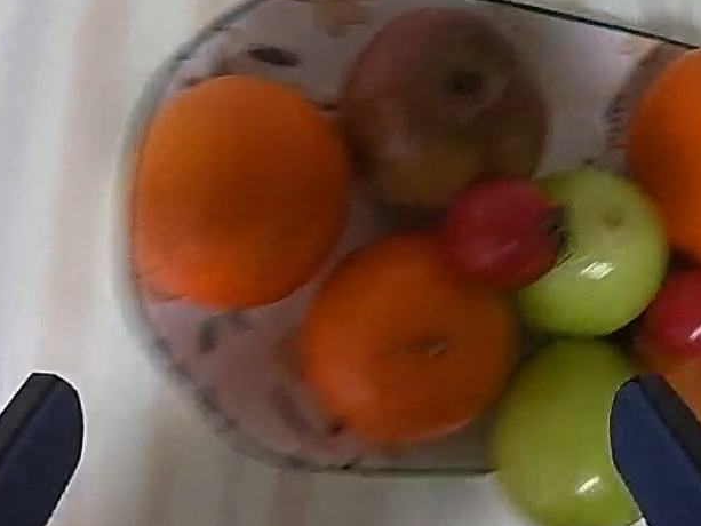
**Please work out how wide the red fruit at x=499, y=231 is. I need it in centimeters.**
3.1cm

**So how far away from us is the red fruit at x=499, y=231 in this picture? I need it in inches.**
6.9in

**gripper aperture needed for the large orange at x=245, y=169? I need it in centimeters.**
5.7cm

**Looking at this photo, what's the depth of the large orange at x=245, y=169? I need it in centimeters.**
17.2cm

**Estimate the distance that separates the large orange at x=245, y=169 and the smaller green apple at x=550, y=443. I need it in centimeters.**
11.0cm

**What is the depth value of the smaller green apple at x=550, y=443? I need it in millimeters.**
177mm

